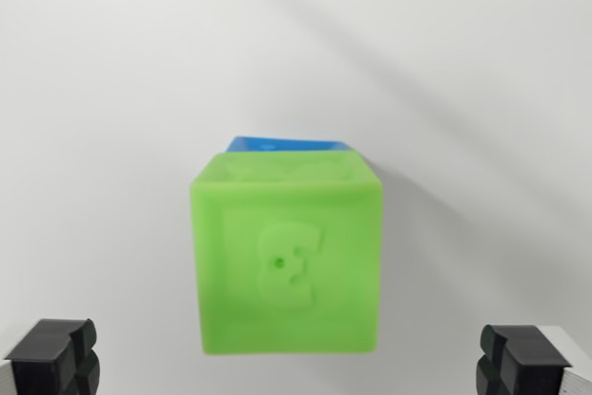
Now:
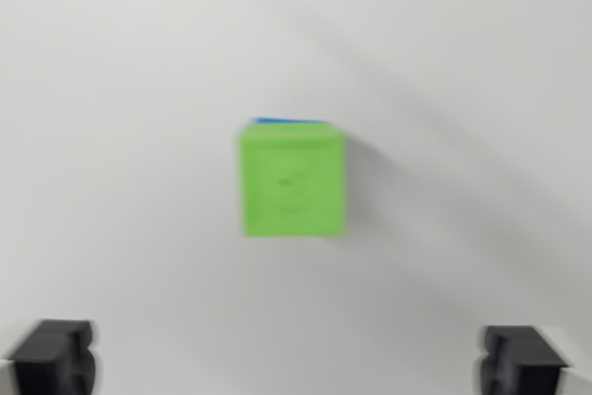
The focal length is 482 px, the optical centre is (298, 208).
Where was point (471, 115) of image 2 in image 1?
[556, 134]
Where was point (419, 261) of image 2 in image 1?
[473, 342]
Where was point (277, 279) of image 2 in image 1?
[269, 365]
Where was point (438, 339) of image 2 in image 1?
out of view
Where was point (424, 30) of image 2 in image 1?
[491, 5]
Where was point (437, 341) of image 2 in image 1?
out of view
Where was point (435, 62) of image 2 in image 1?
[505, 54]
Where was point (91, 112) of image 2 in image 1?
out of view
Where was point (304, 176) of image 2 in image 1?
[313, 252]
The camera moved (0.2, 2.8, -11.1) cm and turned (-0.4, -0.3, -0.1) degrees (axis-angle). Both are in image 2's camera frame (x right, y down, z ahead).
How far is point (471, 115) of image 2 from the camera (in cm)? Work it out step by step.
Match in image 1: (556, 134)
Lens distortion: small
With the camera's turn undone = (556, 134) rotated by (0.4, 0.3, 0.1) degrees = (560, 131)
Shift in x = 560 - 471 = 89 px
Pixels from centre = 560 - 298 = 262 px
Depth = (focal length · move right - pixels from centre · move ahead) / shift = (482 · 0.2 - 262 · (-11.1)) / 89 = (96.4 - (-2908.2)) / 89 = 3004.6 / 89 = 33.8 cm
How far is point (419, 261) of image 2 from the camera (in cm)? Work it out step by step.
Match in image 1: (473, 342)
Lens distortion: small
With the camera's turn undone = (473, 342) rotated by (0.4, 0.3, 0.1) degrees = (475, 339)
Shift in y = 339 - 261 = 78 px
Pixels from centre = 339 - 208 = 131 px
Depth = (focal length · move down - pixels from centre · move ahead) / shift = (482 · 2.8 - 131 · (-11.1)) / 78 = (1349.6 - (-1454.1)) / 78 = 2803.7 / 78 = 35.9 cm
